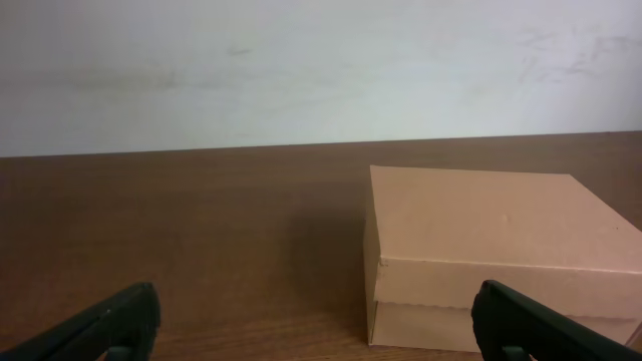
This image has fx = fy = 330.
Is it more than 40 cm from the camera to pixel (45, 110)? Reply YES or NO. YES.
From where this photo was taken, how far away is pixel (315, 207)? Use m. Around 0.448 m.
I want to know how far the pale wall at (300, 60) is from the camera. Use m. Around 0.563 m.
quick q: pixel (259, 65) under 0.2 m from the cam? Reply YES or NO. NO.
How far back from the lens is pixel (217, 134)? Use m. Around 0.609 m.
